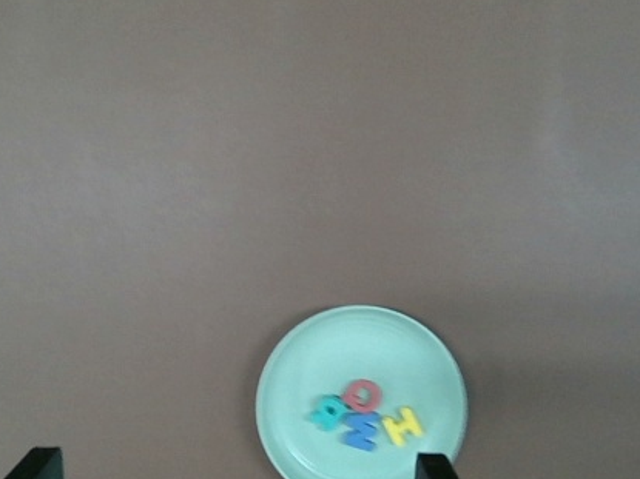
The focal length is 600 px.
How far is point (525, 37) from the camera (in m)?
0.588
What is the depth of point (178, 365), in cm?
60.0
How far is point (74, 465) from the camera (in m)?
0.604
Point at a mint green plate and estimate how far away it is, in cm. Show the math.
Pixel: (340, 347)
Endpoints: (283, 477), (435, 336)
Size in pixels = √((435 - 283)² + (477 - 336)²) = 207 px
Actual size ≈ 20.0 cm
Depth = focal length × actual size / size in pixels = 600 × 20.0 / 207 = 58.0 cm
